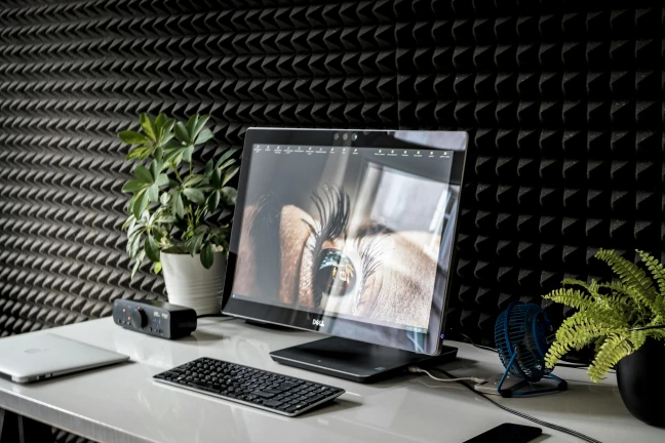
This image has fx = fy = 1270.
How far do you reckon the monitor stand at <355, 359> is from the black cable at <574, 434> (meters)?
0.54 metres
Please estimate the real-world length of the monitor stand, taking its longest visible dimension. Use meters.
0.35 metres
